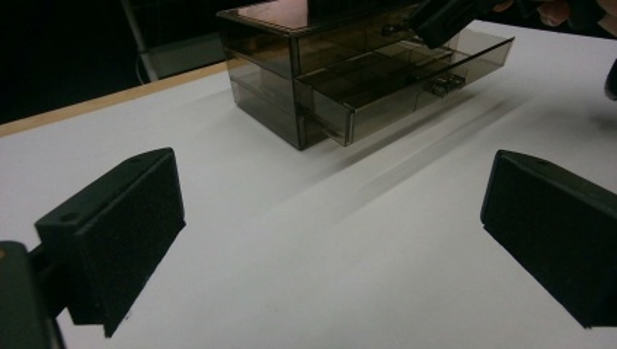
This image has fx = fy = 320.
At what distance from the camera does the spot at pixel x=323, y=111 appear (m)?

0.251

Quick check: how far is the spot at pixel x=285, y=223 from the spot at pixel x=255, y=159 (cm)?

9.0

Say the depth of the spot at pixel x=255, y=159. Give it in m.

0.295

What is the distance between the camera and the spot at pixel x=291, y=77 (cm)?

25.5

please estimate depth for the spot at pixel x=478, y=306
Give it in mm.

168

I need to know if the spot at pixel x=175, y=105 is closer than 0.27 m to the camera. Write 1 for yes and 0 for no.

0

